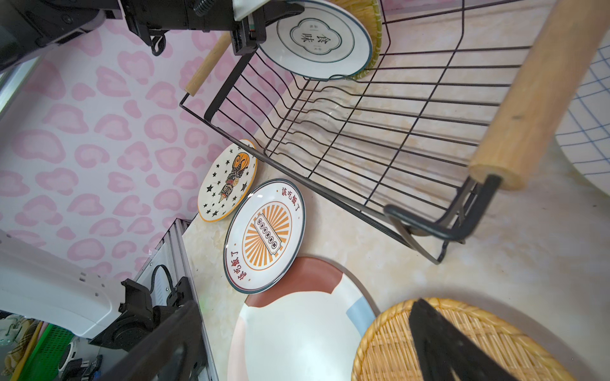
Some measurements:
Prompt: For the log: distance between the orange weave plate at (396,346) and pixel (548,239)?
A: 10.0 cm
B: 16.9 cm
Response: B: 16.9 cm

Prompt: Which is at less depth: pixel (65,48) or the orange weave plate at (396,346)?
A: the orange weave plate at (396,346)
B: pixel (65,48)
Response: A: the orange weave plate at (396,346)

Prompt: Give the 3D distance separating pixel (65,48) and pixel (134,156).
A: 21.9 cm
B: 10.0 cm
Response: A: 21.9 cm

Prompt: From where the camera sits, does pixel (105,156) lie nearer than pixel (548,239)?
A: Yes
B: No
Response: B: No

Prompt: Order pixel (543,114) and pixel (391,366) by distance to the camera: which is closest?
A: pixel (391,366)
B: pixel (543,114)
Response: B: pixel (543,114)

